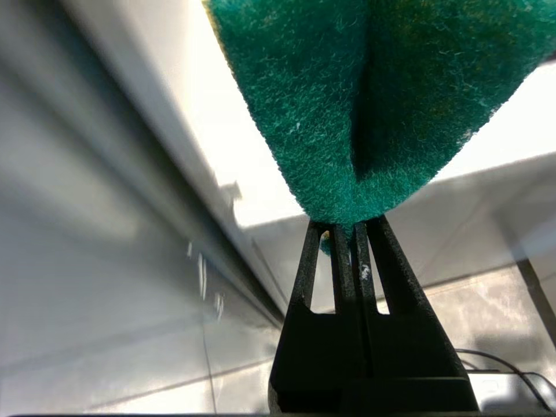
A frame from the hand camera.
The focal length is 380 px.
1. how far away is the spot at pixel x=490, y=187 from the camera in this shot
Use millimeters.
490
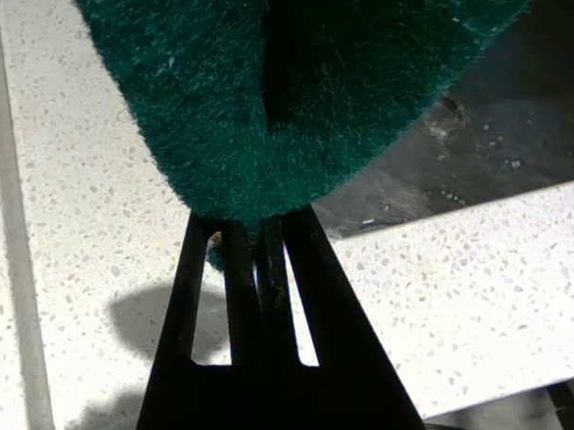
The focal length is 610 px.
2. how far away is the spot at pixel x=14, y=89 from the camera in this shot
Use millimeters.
360
